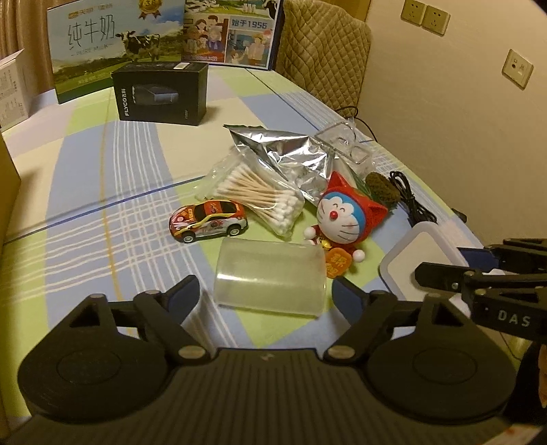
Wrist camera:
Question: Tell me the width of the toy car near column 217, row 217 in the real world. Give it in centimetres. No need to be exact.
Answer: 3

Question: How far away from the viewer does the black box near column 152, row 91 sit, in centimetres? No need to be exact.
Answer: 28

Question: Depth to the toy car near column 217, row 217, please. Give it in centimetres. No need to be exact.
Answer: 20

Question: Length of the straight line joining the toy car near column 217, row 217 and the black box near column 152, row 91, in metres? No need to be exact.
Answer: 0.21

